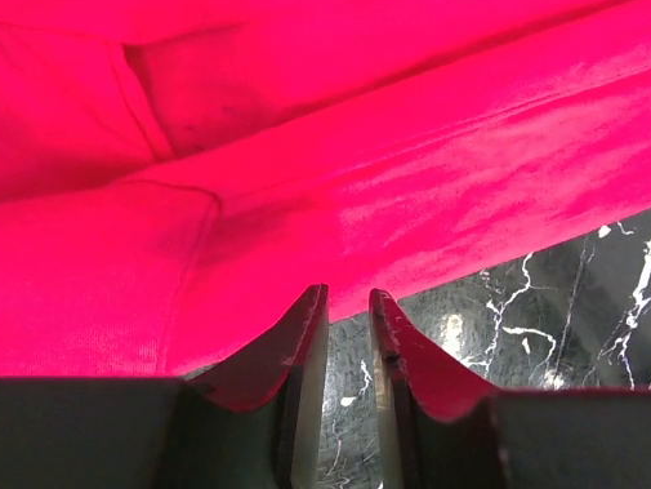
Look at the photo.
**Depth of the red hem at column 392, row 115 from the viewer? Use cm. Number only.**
15.9

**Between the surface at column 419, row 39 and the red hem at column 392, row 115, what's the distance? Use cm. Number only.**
2.4

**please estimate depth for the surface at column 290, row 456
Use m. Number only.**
0.082

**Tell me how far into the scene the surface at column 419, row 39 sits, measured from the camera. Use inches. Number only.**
5.9

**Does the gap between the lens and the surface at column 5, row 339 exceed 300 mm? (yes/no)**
no

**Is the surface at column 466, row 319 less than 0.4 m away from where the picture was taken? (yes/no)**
yes

